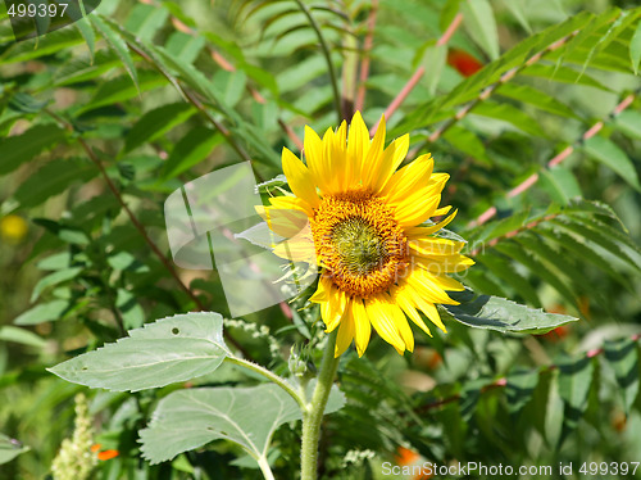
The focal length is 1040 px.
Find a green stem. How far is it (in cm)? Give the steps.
Pixel: (269, 377)
Endpoints: (226, 357), (307, 406)
Span in pixels = √((307 - 226)² + (406 - 357)²) = 95 px
Real span ≈ 4.6 cm
Distance = focal length · real span / span in pixels = 1040 · 4.6 / 95 = 50.4 cm
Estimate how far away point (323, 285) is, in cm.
49.6
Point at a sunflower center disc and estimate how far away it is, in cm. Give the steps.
Pixel: (359, 243)
Endpoints: (335, 195), (383, 290)
Span in pixels = √((383 - 335)² + (290 - 195)²) = 106 px
Real span ≈ 5.2 cm
Distance = focal length · real span / span in pixels = 1040 · 5.2 / 106 = 51.0 cm
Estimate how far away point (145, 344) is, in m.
0.50
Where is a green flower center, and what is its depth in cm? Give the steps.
Pixel: (359, 245)
Endpoints: (340, 222), (377, 268)
Span in pixels = √((377 - 340)² + (268 - 222)²) = 59 px
Real span ≈ 2.9 cm
Distance = focal length · real span / span in pixels = 1040 · 2.9 / 59 = 51.1 cm
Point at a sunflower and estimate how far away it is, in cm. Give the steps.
Pixel: (368, 232)
Endpoints: (327, 130), (412, 351)
Span in pixels = √((412 - 327)² + (351 - 130)²) = 237 px
Real span ≈ 11.5 cm
Distance = focal length · real span / span in pixels = 1040 · 11.5 / 237 = 50.5 cm
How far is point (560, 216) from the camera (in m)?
0.62
